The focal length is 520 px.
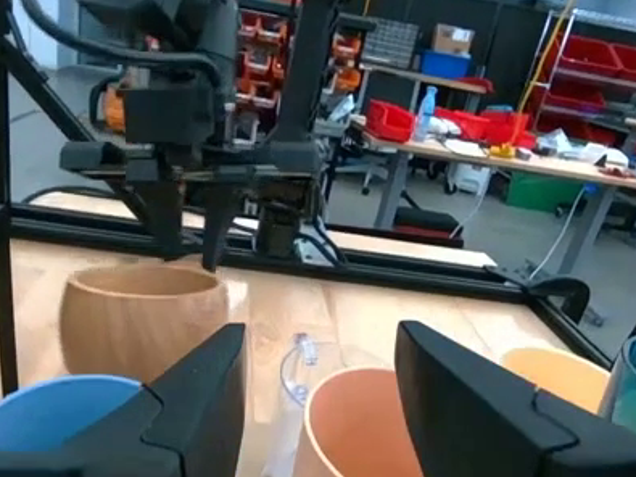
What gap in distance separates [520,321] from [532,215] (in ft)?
12.29

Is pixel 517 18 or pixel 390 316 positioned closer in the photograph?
pixel 390 316

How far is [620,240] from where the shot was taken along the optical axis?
4.22 metres

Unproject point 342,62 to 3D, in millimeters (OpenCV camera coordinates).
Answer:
(92, -715, 2158)

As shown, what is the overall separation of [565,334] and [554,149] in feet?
7.36

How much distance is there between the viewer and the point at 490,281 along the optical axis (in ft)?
2.51

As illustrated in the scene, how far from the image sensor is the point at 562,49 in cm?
399.2

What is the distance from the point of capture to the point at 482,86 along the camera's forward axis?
3.84m

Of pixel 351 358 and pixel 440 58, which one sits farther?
pixel 440 58

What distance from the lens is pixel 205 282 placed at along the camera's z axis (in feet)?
1.02

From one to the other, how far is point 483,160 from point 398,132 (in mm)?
384

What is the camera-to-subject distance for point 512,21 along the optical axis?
4.09 m

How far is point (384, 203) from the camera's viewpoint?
257.1cm

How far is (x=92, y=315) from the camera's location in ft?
0.86

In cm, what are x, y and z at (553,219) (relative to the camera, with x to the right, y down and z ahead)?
(178.9, -13.7, 418.1)

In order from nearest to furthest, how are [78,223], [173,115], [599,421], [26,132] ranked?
[599,421]
[173,115]
[78,223]
[26,132]

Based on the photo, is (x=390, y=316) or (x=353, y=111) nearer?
(x=390, y=316)

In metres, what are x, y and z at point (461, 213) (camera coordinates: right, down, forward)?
(0.984, -0.170, 3.741)

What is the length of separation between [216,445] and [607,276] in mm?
3803

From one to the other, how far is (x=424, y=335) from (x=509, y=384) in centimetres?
2.2

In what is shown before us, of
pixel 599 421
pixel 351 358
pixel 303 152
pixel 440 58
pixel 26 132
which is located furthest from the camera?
pixel 440 58

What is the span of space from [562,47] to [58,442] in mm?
4469

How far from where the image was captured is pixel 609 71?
3.99m
